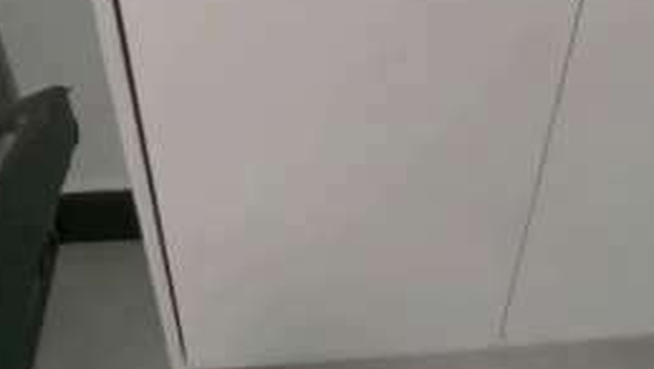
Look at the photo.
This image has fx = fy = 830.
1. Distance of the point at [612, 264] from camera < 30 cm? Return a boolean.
false
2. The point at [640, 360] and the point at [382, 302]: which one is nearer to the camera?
the point at [382, 302]
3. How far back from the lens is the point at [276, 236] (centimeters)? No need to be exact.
roughly 46 cm
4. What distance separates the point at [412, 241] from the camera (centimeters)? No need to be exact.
roughly 48 cm
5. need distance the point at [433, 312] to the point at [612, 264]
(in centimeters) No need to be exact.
roughly 12 cm
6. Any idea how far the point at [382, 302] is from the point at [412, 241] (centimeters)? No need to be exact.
roughly 6 cm
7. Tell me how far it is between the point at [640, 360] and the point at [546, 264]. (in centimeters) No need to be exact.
roughly 21 cm
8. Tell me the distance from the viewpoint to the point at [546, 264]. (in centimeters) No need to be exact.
roughly 52 cm
